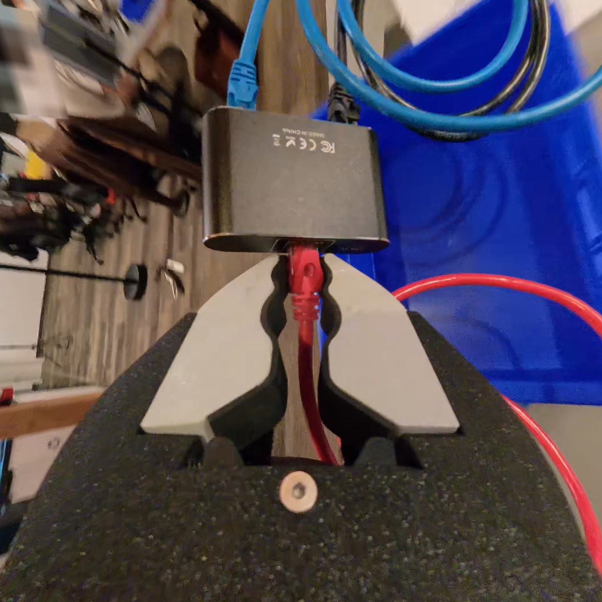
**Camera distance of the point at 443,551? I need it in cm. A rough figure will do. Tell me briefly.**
Roughly 5 cm from the viewpoint.

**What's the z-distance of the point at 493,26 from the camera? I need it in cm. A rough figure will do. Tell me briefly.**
The point at 493,26 sits about 23 cm away.

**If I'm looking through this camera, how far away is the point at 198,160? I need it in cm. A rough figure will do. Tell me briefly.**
Maybe 205 cm.

